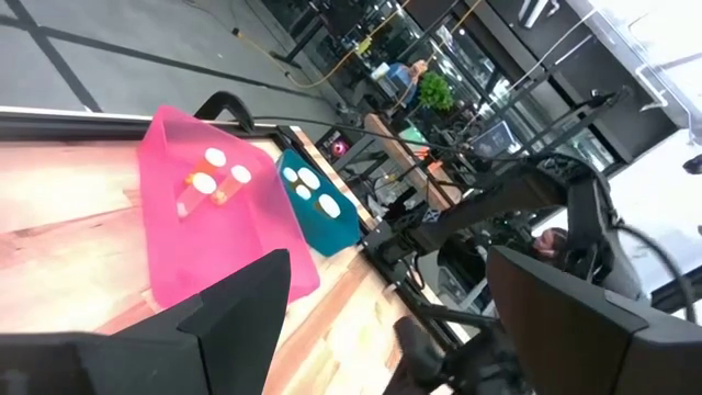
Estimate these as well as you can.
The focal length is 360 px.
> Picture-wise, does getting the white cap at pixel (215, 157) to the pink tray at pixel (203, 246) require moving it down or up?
Down
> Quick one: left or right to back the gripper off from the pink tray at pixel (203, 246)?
Right
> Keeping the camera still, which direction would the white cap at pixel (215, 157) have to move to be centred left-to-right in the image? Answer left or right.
Right
